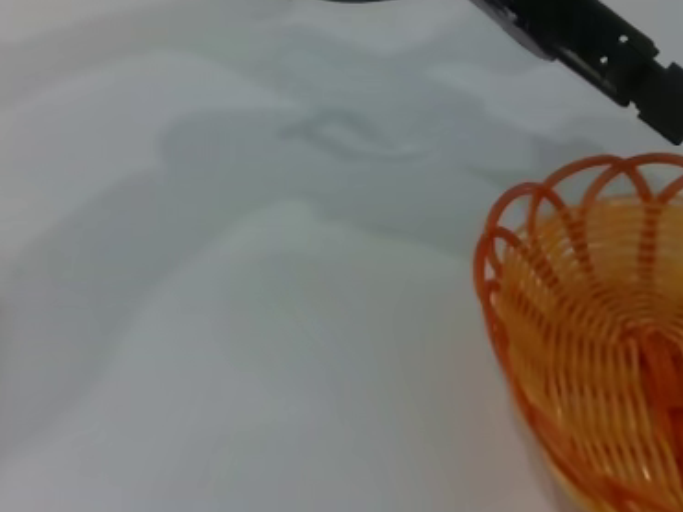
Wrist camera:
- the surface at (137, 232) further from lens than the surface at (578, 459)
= Yes.
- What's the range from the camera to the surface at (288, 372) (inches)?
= 15.0
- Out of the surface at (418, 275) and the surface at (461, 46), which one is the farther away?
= surface at (461, 46)
